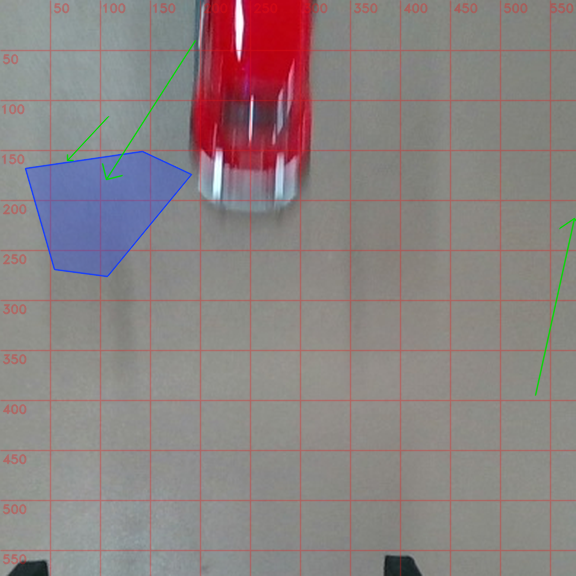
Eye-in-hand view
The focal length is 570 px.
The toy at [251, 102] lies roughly 151 mm from the fingertips.
